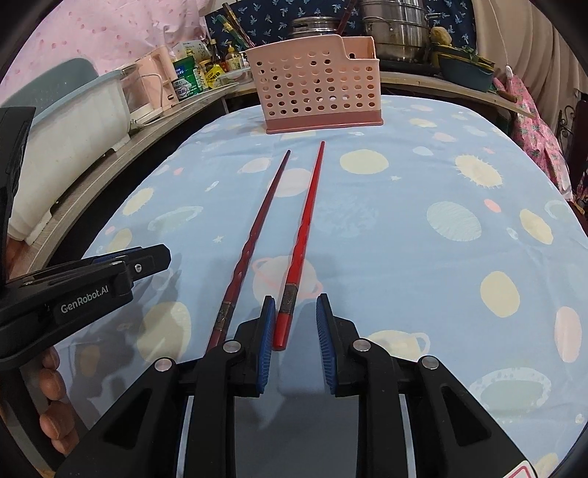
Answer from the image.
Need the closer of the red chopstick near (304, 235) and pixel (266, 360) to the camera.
pixel (266, 360)
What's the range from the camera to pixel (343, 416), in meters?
about 0.085 meters
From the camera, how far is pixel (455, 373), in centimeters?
about 8.3 centimeters
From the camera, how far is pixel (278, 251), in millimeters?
about 162 millimeters
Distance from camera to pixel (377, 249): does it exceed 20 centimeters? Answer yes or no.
no
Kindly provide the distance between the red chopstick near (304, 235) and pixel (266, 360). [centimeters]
about 9.9 centimeters
